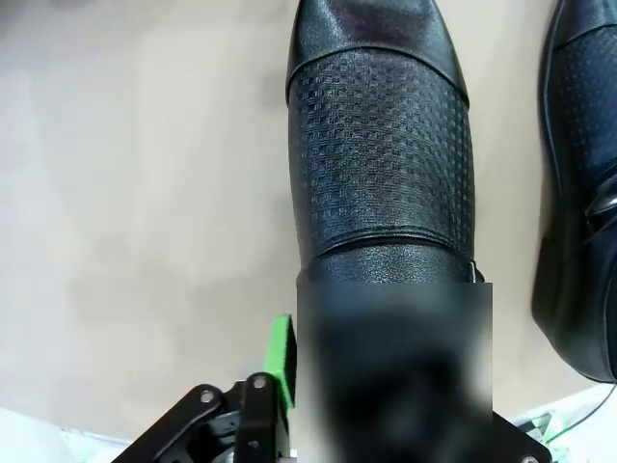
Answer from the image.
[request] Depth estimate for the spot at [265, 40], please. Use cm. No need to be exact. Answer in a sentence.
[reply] The spot at [265, 40] sits about 16 cm away.
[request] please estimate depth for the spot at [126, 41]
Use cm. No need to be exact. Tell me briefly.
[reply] Looks like 15 cm.
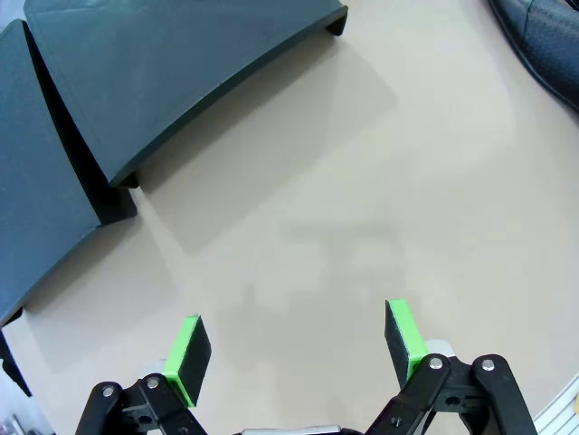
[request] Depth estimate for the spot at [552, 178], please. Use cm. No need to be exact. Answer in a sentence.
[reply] The spot at [552, 178] sits about 22 cm away.
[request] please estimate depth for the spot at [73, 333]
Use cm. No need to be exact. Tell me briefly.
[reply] Looks like 27 cm.
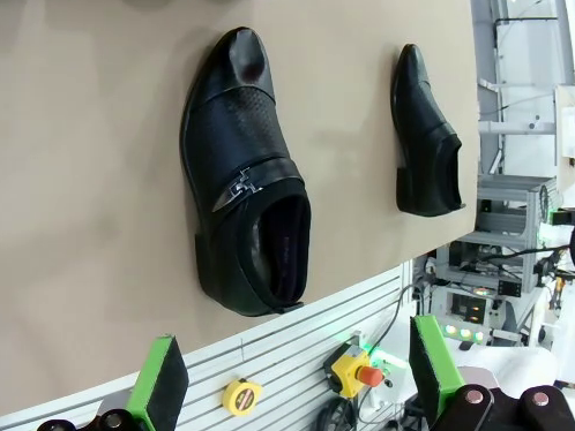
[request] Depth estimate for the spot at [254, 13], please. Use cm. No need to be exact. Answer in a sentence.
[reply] The spot at [254, 13] sits about 42 cm away.
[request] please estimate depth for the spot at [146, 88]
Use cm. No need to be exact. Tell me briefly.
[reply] Looks like 35 cm.
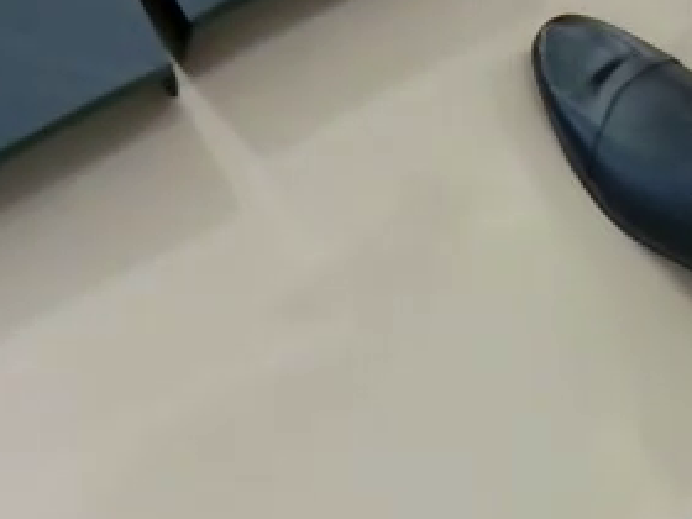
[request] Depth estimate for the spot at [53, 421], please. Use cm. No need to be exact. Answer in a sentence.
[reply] The spot at [53, 421] sits about 45 cm away.
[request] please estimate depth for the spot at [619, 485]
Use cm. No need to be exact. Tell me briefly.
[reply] Looks like 45 cm.
